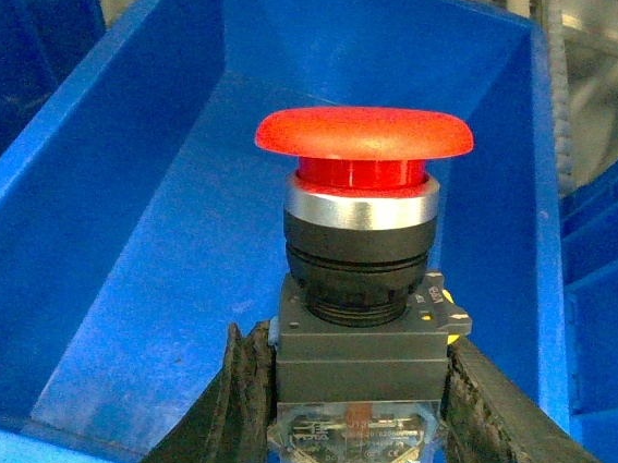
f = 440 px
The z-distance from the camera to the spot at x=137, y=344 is 35.7 cm.
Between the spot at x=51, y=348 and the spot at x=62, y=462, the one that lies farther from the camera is the spot at x=51, y=348.
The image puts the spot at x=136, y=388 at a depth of 33.7 cm.
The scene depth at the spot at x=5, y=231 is 23.9 cm.
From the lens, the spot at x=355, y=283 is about 7.9 cm away.
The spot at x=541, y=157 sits 31.9 cm from the camera.
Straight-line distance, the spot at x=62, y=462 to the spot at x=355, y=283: 16.4 cm.
